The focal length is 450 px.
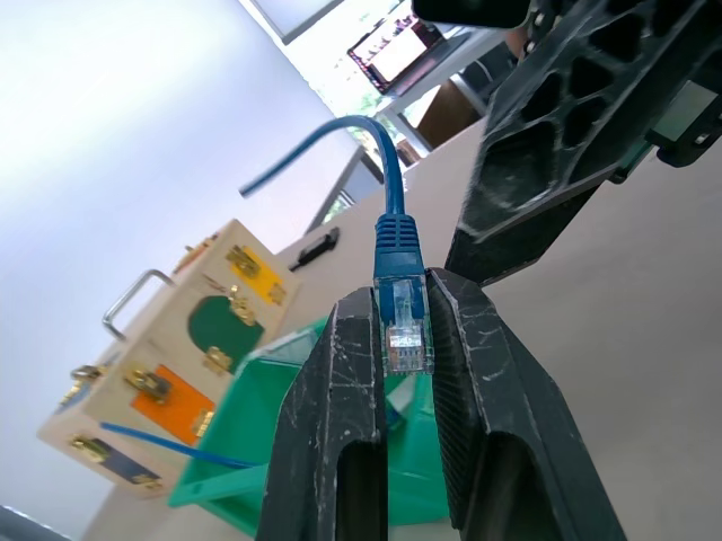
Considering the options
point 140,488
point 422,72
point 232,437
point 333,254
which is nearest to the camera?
point 232,437

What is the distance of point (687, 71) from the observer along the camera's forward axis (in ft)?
0.257

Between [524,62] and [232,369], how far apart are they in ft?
1.606

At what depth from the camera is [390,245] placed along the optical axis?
0.335 feet

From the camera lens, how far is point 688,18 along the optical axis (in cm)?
7.6

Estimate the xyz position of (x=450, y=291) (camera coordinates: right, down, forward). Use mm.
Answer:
(17, 4, 86)

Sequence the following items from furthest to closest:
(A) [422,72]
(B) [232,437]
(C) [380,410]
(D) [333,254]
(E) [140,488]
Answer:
(A) [422,72], (D) [333,254], (E) [140,488], (B) [232,437], (C) [380,410]

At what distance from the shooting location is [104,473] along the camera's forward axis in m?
0.444

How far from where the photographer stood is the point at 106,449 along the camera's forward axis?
41.9 centimetres

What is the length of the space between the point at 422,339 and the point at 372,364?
2.2 centimetres

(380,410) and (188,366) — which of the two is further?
(188,366)

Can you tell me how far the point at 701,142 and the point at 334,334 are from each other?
0.083 meters

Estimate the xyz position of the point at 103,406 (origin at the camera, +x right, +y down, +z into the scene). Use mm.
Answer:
(-237, 124, 405)

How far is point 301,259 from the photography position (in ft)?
2.351

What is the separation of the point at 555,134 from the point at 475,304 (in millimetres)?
36

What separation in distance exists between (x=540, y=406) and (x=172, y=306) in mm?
502

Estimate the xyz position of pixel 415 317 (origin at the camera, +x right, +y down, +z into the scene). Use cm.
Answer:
(1.1, 0.9, 9.0)

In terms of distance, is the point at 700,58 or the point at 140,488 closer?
the point at 700,58

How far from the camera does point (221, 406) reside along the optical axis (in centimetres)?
34.9

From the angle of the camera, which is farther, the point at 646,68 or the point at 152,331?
the point at 152,331

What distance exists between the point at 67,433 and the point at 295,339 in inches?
10.31

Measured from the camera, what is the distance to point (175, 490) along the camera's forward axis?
0.960 feet

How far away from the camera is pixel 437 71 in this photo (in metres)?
1.106
